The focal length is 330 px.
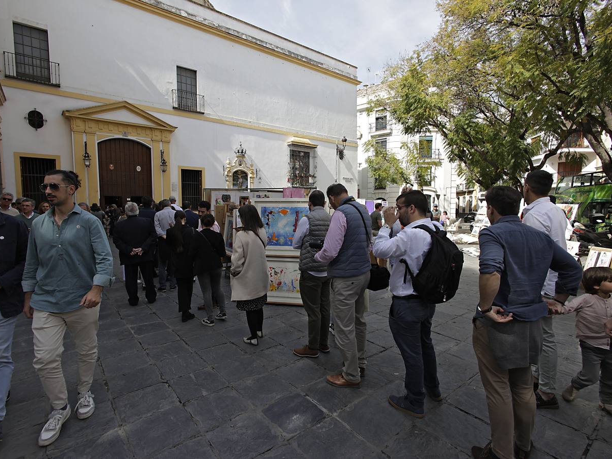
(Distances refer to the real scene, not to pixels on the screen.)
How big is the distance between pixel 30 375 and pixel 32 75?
12.8 m

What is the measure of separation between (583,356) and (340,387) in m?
2.00

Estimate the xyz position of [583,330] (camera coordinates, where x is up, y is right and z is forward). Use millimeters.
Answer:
(-812, 2228, 2649)

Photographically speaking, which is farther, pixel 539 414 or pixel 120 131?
pixel 120 131

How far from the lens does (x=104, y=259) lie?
2551mm

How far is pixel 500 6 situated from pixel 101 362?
11826 mm

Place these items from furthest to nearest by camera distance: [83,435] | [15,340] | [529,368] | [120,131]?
1. [120,131]
2. [15,340]
3. [83,435]
4. [529,368]

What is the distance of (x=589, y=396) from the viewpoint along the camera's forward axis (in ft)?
9.42

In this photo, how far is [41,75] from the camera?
11.8m

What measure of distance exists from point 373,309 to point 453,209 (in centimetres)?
2659

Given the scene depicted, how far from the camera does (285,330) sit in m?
4.39

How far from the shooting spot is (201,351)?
3738mm

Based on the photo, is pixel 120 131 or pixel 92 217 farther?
pixel 120 131

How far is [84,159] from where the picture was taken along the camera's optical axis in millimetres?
12355

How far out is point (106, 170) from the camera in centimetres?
1315

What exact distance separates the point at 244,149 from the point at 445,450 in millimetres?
16061

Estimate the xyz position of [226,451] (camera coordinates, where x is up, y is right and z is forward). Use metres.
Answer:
(-1.50, -0.54, 2.24)

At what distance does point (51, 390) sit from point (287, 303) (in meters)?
3.44

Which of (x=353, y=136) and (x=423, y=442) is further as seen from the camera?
(x=353, y=136)

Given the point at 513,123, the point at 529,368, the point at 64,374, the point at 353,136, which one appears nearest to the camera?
the point at 529,368

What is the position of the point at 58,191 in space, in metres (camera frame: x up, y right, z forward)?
(0.28, -1.80, 2.42)

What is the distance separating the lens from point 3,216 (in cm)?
254

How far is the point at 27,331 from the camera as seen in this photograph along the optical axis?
170 inches
